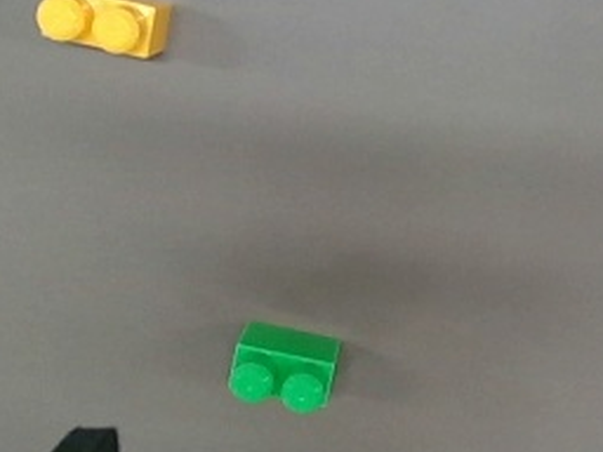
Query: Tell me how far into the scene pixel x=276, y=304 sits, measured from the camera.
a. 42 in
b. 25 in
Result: b
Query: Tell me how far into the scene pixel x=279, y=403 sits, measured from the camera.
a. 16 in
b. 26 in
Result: b
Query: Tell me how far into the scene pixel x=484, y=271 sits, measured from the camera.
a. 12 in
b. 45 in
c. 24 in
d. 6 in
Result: c
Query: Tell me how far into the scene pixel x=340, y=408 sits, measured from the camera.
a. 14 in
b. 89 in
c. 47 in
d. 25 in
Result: d
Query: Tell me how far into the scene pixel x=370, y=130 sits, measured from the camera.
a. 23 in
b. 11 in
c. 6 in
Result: a
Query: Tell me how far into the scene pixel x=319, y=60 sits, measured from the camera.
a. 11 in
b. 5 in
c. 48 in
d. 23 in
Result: d
